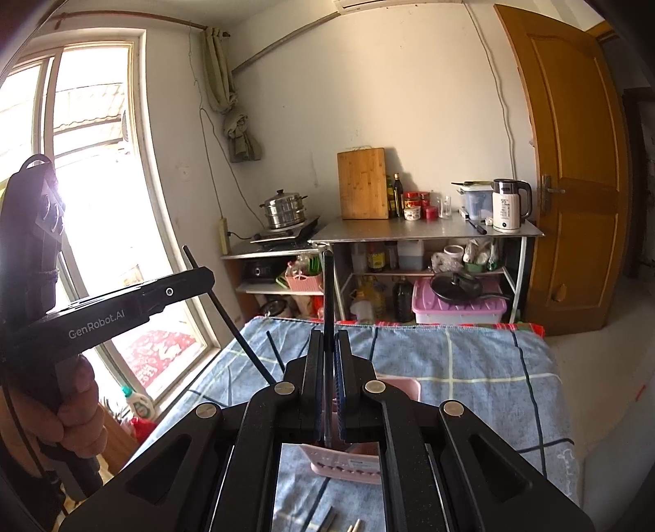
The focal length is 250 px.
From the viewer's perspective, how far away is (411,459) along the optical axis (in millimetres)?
44

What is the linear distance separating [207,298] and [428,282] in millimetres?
1375

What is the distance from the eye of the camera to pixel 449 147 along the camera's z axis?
1.23m

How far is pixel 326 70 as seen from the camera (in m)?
1.25

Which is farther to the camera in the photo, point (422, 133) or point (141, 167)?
point (422, 133)

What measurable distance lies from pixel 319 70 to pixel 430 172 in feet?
3.27

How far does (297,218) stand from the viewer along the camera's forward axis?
148.2 centimetres

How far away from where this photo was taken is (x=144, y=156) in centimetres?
103.9

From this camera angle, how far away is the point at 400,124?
4.182 ft

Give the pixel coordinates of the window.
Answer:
(82, 164)

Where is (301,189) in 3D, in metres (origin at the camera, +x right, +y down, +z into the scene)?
(-0.171, -0.598, 1.687)

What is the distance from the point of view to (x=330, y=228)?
1466mm

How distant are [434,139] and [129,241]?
3489mm

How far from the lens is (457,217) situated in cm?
127.7

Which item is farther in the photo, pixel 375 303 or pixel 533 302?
pixel 375 303

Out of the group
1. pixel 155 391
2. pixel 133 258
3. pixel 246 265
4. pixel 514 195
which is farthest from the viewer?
pixel 133 258

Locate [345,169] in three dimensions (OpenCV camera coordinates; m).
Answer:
(0.122, -0.663, 1.491)

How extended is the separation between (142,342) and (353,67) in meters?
2.92
